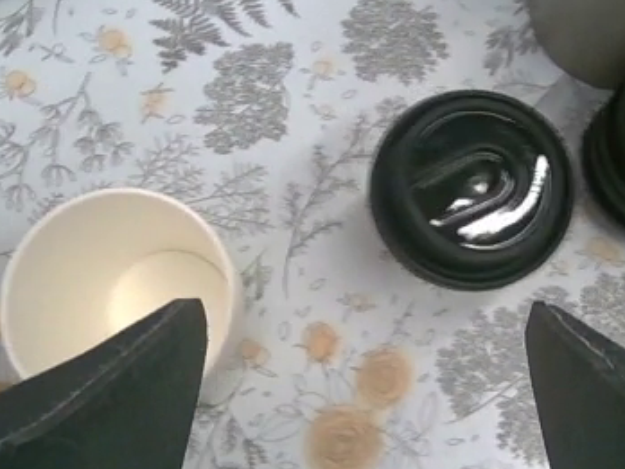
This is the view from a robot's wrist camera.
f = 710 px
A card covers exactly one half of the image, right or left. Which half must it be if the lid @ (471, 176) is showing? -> Left.
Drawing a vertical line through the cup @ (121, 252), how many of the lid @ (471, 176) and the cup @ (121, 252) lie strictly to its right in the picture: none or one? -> One.
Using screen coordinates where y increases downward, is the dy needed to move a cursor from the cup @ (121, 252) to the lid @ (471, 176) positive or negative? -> Negative.
